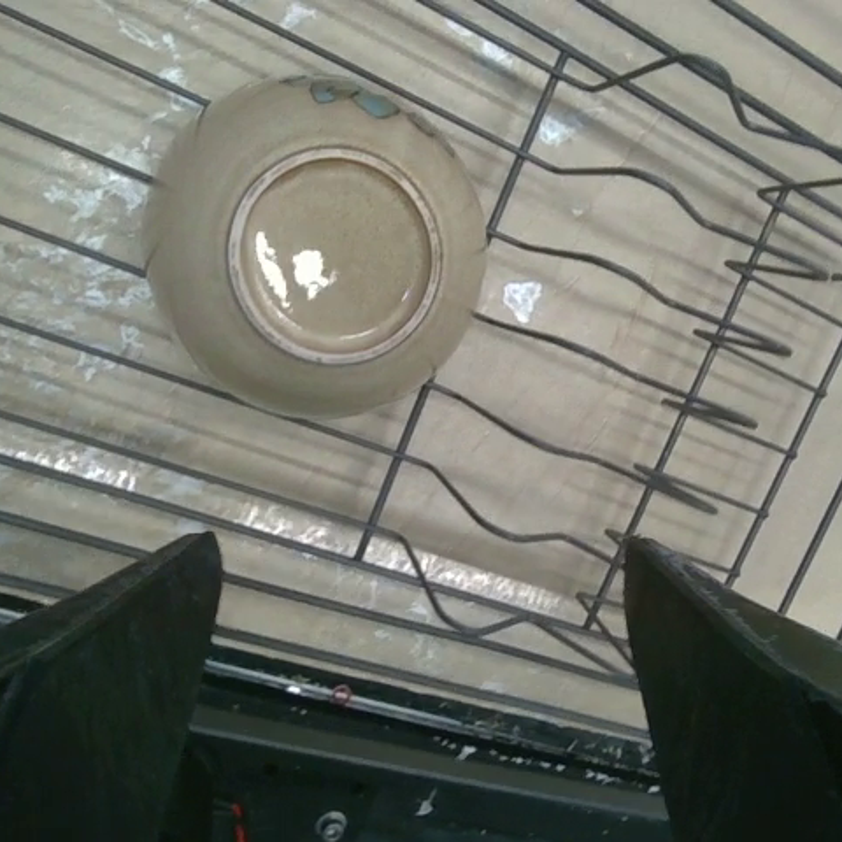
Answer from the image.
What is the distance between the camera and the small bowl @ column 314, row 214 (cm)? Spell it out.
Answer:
twenty centimetres
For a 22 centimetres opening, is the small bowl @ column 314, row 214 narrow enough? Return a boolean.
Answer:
true
